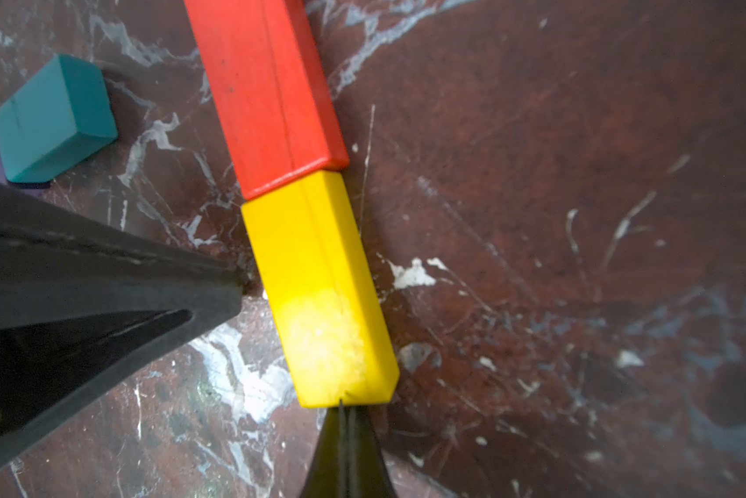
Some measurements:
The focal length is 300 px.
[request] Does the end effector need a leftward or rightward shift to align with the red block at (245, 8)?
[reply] left
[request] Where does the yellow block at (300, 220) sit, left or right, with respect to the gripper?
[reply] left
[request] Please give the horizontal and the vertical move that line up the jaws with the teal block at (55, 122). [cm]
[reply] left: 11.4; up: 7.4
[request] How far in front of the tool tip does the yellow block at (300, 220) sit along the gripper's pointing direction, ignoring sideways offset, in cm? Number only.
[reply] 1.0
